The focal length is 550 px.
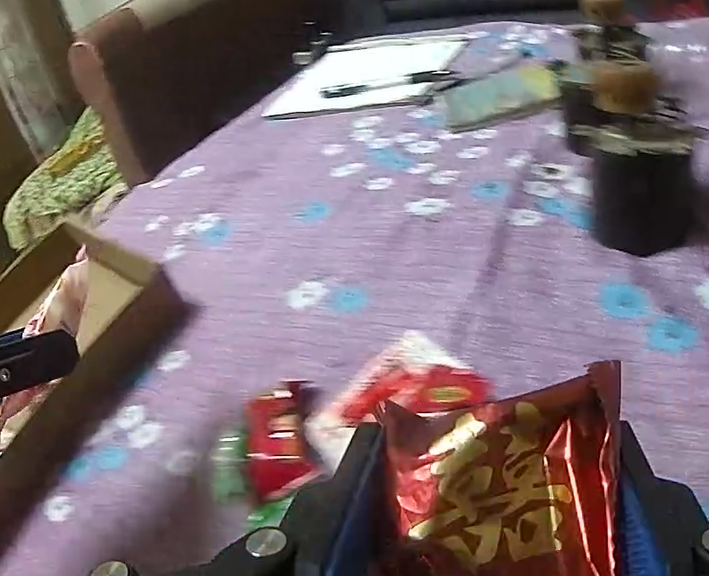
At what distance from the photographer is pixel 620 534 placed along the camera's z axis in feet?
0.27

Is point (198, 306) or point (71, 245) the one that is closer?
point (198, 306)

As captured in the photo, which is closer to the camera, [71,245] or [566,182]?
[566,182]

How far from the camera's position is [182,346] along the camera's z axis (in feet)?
1.10

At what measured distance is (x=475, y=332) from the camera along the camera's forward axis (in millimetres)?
257

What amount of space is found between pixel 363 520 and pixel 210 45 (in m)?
1.59

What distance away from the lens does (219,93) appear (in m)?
1.51

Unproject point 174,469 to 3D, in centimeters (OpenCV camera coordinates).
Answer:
(-9.6, 9.0, 26.2)

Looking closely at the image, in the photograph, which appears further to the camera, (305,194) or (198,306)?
(305,194)

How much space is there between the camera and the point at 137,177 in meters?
1.45

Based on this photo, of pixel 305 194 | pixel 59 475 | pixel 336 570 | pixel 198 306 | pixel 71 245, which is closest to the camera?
pixel 336 570

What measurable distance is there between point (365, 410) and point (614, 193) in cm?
15.7

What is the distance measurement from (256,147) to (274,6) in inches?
50.32

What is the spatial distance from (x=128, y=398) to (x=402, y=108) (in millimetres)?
349

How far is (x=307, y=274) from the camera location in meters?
0.34

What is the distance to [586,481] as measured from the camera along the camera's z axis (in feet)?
0.29

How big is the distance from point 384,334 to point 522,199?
0.403 feet

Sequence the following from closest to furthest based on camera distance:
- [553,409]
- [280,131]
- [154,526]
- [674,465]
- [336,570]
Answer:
[336,570] < [553,409] < [674,465] < [154,526] < [280,131]

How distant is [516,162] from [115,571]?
34.9cm

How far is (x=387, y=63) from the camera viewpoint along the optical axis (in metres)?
0.59

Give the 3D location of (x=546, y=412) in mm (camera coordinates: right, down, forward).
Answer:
(36, 24, 98)

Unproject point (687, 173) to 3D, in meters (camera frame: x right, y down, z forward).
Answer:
(0.158, -0.057, 0.226)

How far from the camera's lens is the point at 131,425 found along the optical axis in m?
0.30
